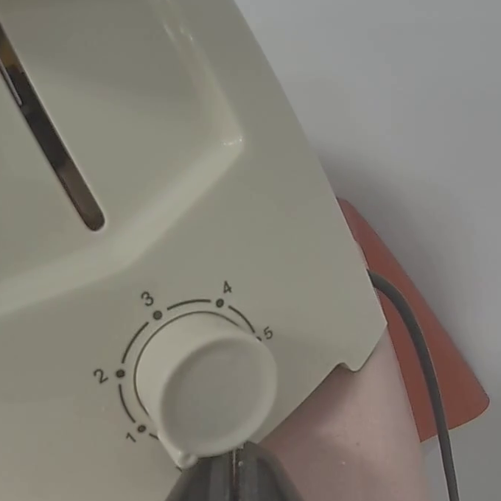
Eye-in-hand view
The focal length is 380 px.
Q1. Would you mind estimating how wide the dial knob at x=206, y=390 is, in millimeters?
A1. 29 mm.

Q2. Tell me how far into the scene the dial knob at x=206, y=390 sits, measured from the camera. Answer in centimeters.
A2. 7.7 cm.

